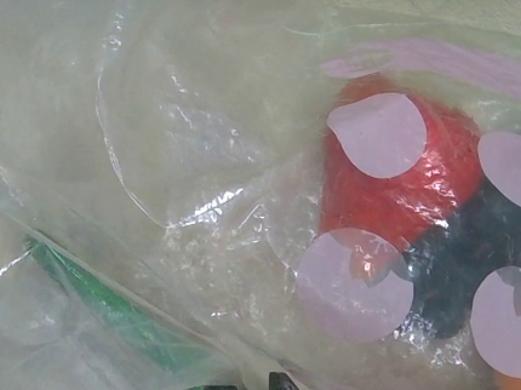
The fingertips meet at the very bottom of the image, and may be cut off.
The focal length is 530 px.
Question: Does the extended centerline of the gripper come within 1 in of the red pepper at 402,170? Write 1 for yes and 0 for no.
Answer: 0

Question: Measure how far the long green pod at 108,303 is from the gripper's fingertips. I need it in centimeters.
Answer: ~9.0 cm

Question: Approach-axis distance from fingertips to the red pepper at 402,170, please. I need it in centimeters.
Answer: ~3.4 cm

